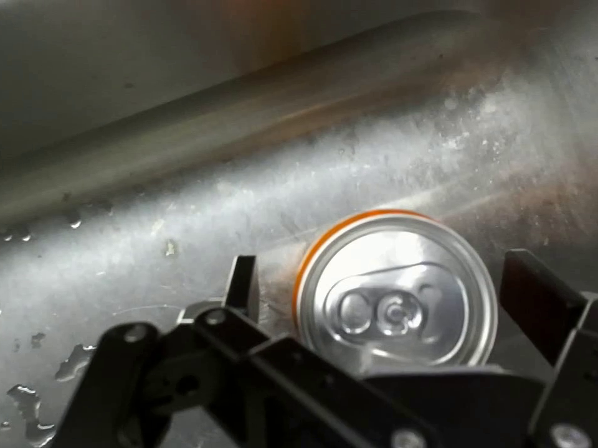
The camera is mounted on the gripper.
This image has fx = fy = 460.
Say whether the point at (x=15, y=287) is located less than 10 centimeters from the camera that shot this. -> No
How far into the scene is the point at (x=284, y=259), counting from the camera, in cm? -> I'd say 21.5 centimeters.
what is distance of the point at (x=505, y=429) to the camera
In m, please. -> It's roughly 0.083 meters from the lens.
